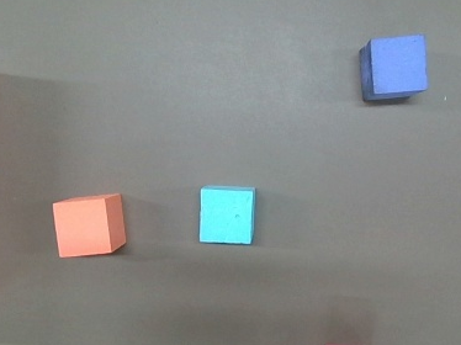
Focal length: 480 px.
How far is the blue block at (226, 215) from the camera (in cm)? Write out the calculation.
True span ≈ 6.3 cm
Edges: (225, 243), (228, 187)
Span in pixels = √((228 − 225)² + (243 − 187)²) = 56 px
Depth = focal length × true span / span in pixels = 480 × 6.3 / 56 = 54.0 cm
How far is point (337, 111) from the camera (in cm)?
57.7
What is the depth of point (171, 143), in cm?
58.1
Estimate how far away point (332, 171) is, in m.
0.585
